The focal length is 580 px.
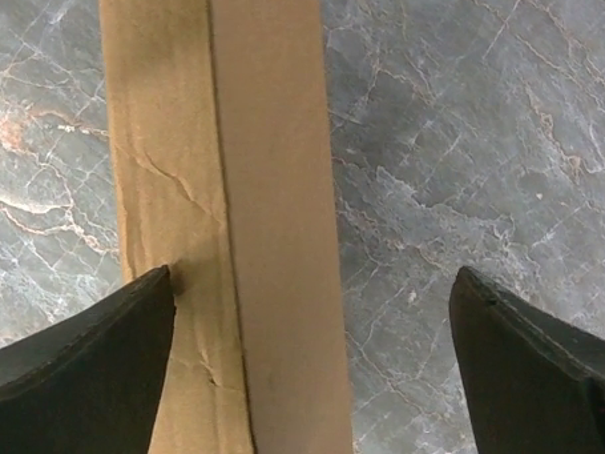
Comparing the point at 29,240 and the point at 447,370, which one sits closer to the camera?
the point at 29,240

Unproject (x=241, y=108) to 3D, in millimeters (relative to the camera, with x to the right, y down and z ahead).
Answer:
(-13, -26, 125)

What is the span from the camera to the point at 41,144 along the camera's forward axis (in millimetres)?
231

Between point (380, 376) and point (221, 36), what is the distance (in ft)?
0.606

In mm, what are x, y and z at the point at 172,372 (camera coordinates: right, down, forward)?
(-35, 39, 157)

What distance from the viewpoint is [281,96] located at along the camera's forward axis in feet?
0.442

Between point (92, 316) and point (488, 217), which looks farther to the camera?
point (488, 217)

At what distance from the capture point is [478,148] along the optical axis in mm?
253

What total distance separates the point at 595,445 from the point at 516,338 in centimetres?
2.8

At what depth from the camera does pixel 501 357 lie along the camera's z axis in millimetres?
107

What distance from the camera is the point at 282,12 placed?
5.39 inches

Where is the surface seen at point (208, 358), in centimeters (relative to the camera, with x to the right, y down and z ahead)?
(-2.3, 3.2, 14.3)

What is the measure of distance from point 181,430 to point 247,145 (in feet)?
0.271

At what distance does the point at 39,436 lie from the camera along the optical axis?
7.9 centimetres

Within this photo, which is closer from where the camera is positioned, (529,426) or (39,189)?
(529,426)

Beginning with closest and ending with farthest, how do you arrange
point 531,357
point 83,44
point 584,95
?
point 531,357 < point 83,44 < point 584,95

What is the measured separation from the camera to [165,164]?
14.6 cm

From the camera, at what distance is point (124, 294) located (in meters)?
0.123

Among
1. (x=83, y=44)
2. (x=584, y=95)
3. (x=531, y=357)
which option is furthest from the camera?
(x=584, y=95)

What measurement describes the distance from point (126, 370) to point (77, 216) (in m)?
0.140

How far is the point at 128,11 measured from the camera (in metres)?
0.143

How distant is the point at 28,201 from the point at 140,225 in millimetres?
101

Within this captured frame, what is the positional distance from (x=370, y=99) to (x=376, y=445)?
0.516 ft
